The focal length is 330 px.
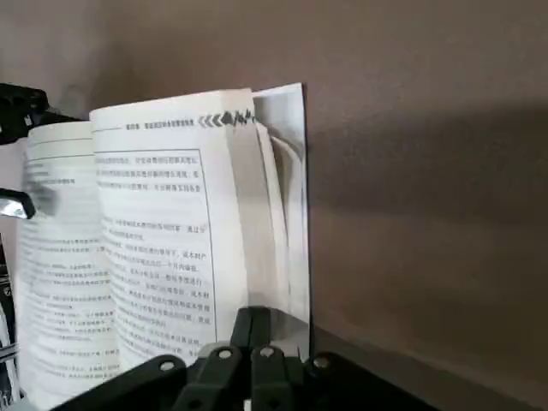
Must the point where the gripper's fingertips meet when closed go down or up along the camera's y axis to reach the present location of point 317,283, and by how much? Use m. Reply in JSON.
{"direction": "up", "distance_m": 0.023}

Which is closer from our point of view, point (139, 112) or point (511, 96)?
point (511, 96)

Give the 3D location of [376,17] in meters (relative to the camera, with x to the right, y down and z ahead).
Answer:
(0.031, -0.059, 0.102)

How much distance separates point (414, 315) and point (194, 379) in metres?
0.072

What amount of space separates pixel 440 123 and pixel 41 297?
0.913 ft

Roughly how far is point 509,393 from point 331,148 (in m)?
0.090

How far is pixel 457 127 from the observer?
3.56 inches

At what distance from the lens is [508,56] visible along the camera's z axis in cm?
8.1

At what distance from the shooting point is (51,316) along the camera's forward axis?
23.7 centimetres

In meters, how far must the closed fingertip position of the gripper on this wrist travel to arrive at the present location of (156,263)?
0.060

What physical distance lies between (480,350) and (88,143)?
0.233 meters

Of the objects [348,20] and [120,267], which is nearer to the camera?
[348,20]

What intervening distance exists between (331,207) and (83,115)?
0.946 ft

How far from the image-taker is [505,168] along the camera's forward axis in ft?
0.275

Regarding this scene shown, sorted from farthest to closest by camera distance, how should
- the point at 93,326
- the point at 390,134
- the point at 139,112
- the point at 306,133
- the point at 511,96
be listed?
the point at 93,326 → the point at 139,112 → the point at 306,133 → the point at 390,134 → the point at 511,96

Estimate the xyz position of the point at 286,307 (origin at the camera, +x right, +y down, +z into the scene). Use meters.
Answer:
(0.005, 0.044, 0.143)

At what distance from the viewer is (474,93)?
8.7cm

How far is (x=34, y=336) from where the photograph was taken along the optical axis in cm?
24.8

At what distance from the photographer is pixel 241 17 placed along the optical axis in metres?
0.143

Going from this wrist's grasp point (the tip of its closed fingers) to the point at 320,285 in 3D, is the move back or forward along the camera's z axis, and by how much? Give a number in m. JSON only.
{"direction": "back", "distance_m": 0.022}

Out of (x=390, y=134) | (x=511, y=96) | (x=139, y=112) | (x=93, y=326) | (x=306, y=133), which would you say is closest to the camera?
(x=511, y=96)

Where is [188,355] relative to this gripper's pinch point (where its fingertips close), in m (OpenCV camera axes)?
(-0.035, 0.021, 0.012)

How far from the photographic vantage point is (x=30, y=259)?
9.67 inches

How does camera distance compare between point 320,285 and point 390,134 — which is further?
point 320,285

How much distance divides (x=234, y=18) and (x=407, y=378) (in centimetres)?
15.9

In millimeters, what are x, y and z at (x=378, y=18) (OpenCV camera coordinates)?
(32, -58, 102)

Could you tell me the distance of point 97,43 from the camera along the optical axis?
26.1 cm
